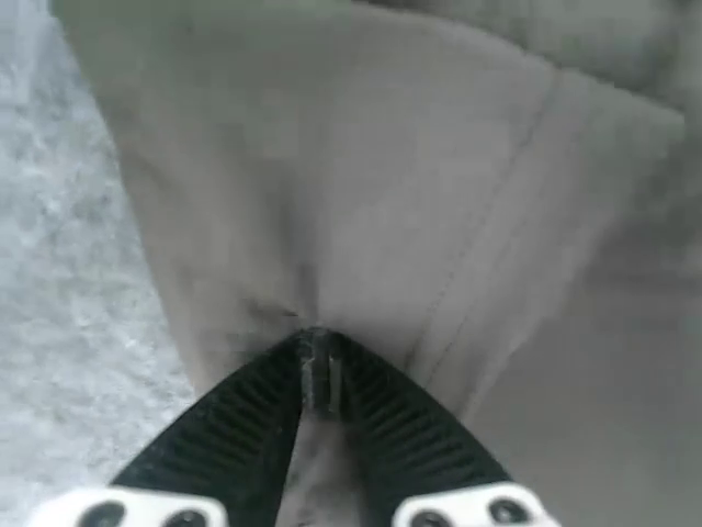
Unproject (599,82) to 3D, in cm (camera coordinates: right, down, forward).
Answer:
(4.7, -3.6, 9.9)

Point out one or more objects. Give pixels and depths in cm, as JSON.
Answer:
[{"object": "dark olive shirt", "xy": [362, 198], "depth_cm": 11.0}]

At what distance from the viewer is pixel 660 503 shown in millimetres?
152

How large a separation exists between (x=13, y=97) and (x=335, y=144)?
2.72 inches

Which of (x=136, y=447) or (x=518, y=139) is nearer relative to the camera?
(x=518, y=139)

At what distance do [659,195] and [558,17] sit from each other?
0.045 meters

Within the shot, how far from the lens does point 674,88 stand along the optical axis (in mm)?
99

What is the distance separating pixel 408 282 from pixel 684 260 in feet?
0.211

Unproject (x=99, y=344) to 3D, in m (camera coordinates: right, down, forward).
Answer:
(-0.070, 0.021, 0.132)

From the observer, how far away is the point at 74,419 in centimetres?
14.5

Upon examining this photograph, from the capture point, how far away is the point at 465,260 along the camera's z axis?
0.116 metres

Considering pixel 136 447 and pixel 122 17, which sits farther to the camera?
pixel 136 447

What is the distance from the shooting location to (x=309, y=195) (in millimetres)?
109

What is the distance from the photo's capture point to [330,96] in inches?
3.93

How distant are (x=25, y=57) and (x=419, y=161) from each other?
8.4 centimetres

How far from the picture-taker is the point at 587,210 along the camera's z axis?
0.361ft

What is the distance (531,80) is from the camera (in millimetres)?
98
